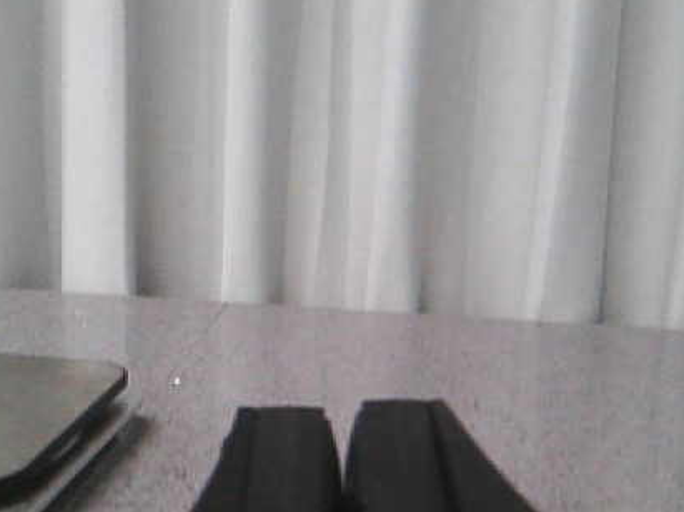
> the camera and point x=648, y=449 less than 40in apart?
yep
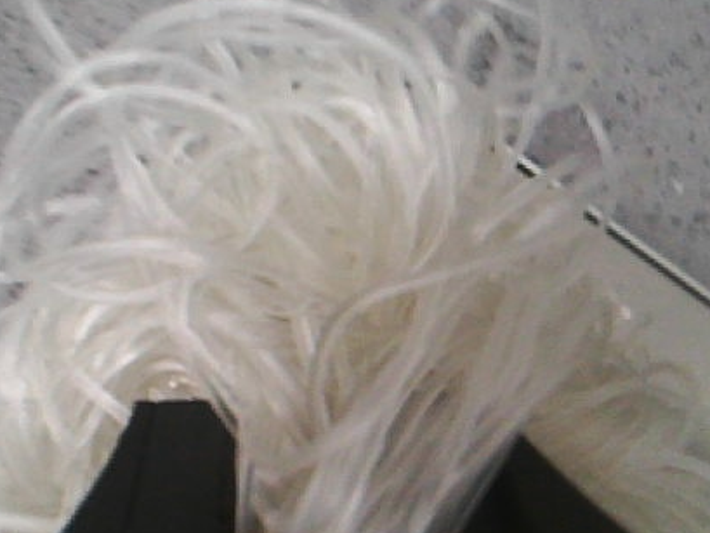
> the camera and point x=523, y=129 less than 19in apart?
yep
